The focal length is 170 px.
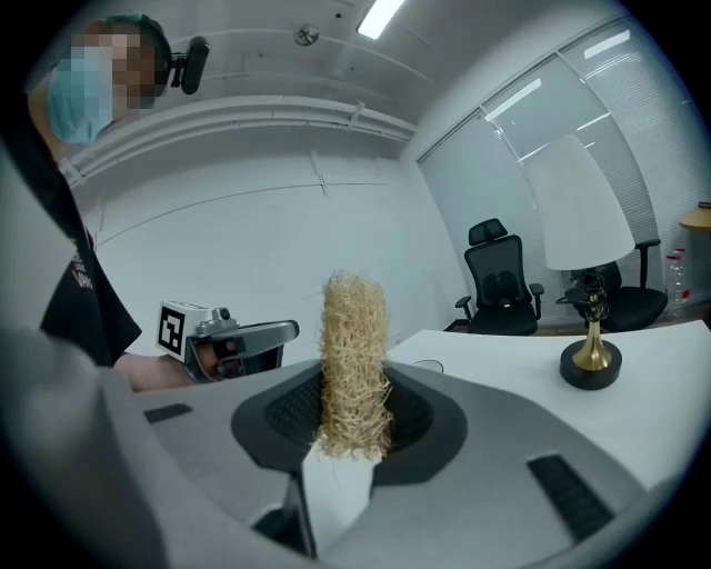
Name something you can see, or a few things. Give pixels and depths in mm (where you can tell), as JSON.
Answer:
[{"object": "cup", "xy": [428, 366]}, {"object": "scrubber", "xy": [353, 368], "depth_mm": 80}]

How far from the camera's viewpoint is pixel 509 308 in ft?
3.63

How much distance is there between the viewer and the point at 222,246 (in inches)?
46.72

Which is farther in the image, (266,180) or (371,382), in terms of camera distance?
(266,180)

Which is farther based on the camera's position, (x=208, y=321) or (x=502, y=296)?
(x=502, y=296)

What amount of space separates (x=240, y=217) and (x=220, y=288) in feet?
2.12

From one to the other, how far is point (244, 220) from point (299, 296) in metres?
0.84

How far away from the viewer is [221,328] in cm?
18.3

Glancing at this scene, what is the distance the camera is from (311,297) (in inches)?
56.10

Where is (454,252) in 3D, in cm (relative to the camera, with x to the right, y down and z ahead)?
(128.7, -35.2, 195.5)

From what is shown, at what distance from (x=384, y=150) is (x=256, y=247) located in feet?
7.63

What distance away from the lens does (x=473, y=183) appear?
150.3 cm

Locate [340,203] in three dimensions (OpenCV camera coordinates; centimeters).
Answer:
(-15.2, -81.6, 170.0)

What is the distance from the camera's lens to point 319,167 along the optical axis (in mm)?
1677

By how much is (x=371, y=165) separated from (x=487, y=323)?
2.25m

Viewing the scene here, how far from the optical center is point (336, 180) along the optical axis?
5.686ft

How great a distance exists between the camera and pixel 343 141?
1899 mm

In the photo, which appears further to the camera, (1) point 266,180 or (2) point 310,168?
(2) point 310,168
